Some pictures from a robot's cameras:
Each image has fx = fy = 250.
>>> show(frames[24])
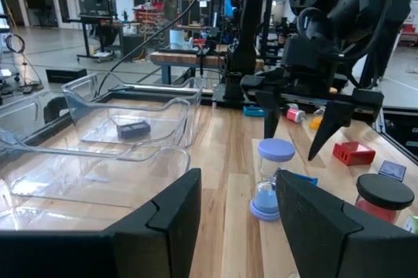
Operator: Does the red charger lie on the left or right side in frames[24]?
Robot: right
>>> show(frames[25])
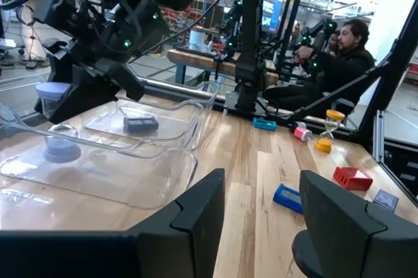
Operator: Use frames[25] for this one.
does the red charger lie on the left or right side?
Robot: right
